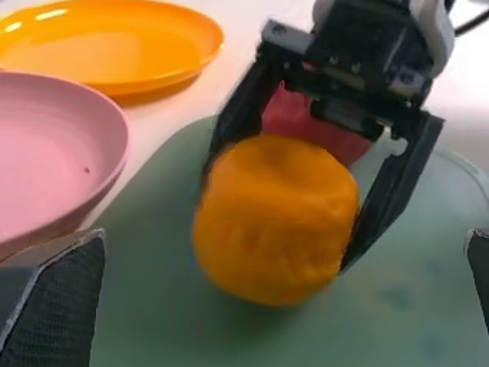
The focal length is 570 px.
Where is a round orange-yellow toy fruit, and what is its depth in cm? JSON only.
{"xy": [278, 208], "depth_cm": 20.8}
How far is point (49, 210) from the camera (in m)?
0.29
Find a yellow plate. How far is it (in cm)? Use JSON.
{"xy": [122, 46], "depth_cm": 48.2}
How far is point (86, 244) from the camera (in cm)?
9.0
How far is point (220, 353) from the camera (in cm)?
22.5
